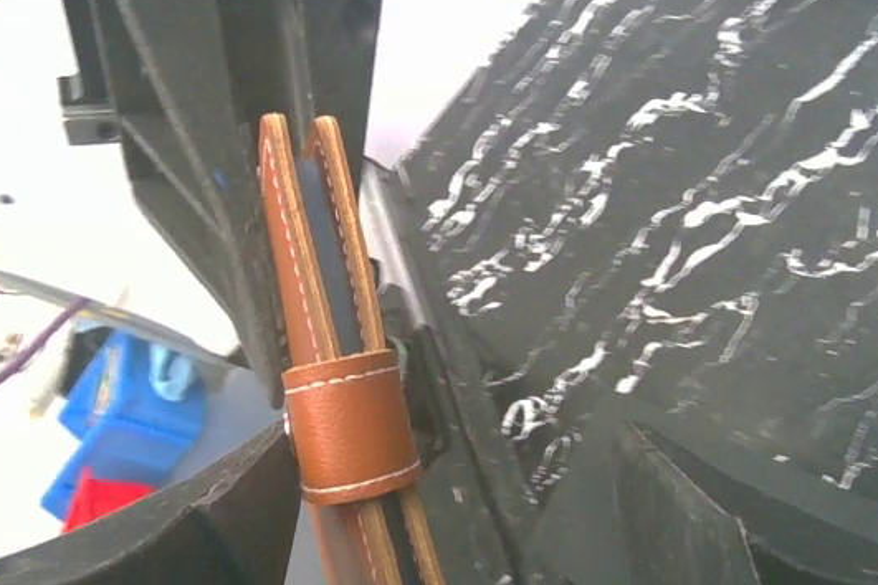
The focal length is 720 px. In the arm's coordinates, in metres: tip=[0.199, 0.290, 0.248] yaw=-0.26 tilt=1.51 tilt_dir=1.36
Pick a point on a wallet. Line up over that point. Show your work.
Wallet: at (346, 404)
Where the gripper would land: (429, 425)
Error right in the image ≈ 0.018 m (as if seen from straight overhead; perspective puts the point's pixel left of the landing spot)
Error up in the image ≈ -0.016 m (as if seen from straight overhead; perspective puts the point's pixel above the landing spot)
Image right, in the arm's axes = (cos(yaw), sin(yaw)) = (cos(-0.26), sin(-0.26)) = (0.966, -0.257)
Image up, in the arm's axes = (-sin(yaw), cos(yaw)) = (0.257, 0.966)
Move = error right · image right + error up · image up = 0.018 · (0.966, -0.257) + (-0.016) · (0.257, 0.966) = (0.013, -0.020) m
Target = tip + move = (0.199, 0.290) + (0.013, -0.020) = (0.212, 0.270) m
Distance to move = √(0.013² + (-0.020)²) = 0.024 m
Already lined up (within 0.02 m)? 0.024 ≥ 0.02, so no
